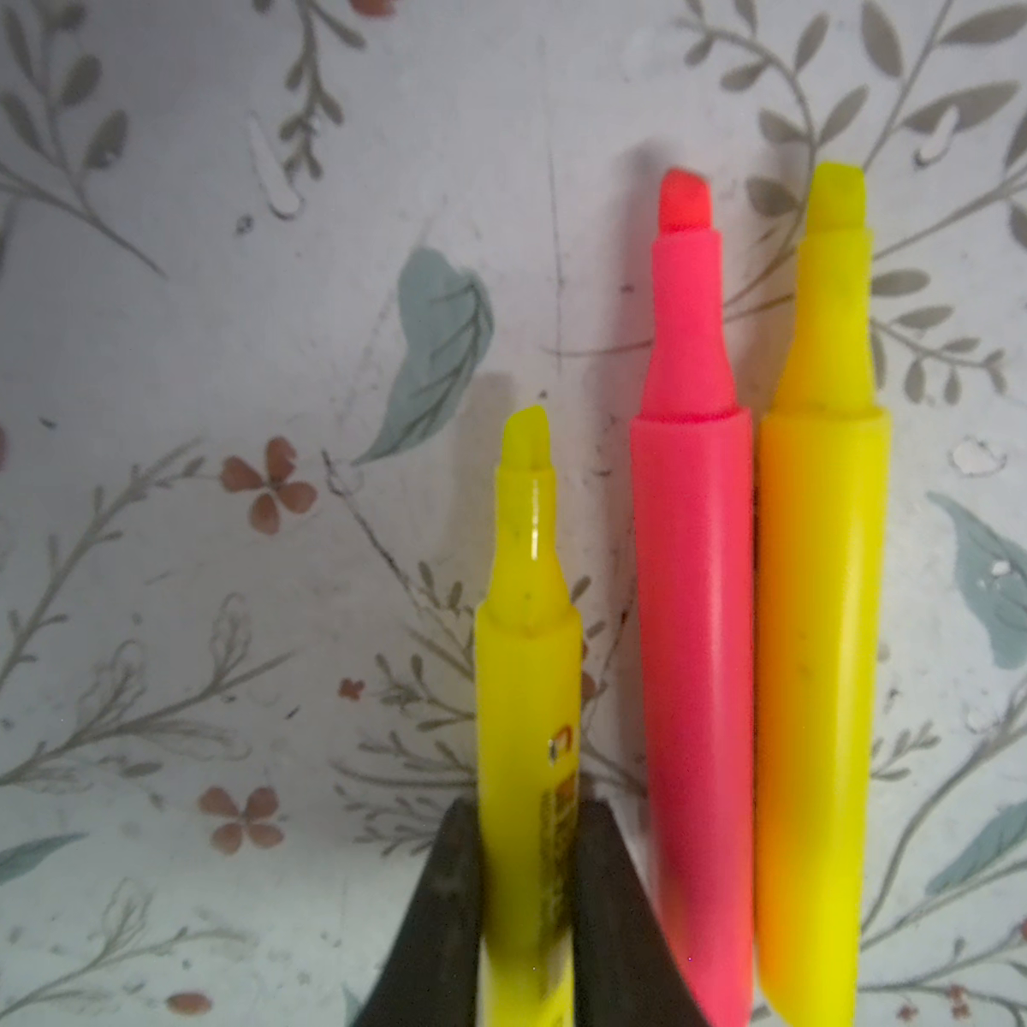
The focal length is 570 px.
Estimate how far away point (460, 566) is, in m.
0.085
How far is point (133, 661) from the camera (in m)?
0.088
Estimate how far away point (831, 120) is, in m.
0.070
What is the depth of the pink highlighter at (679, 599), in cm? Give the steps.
True size ≈ 1.5 cm
Endpoints: (638, 600), (752, 598)
Size in pixels = sqrt((752 - 638)^2 + (600 - 598)^2) = 114 px
Distance = focal length * true size / size in pixels = 570 * 1.5 / 114 = 7.5 cm
